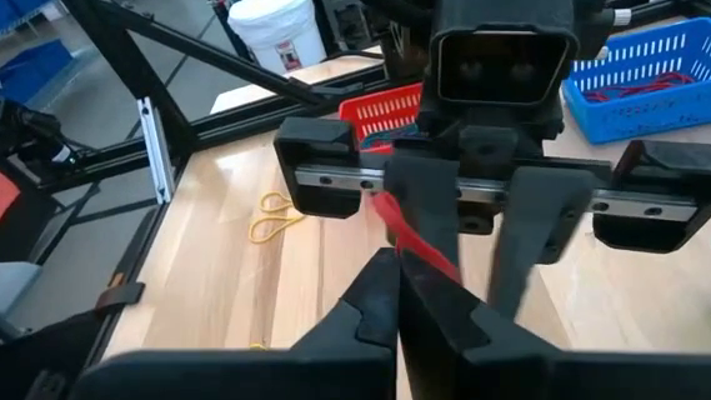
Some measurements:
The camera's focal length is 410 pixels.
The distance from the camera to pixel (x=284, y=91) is 576 mm.
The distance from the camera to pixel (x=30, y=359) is 655 mm.
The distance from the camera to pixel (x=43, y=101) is 3356 mm.
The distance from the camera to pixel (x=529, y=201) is 149 mm.
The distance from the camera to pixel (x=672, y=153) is 146 mm.
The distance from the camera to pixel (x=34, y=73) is 3336 mm.
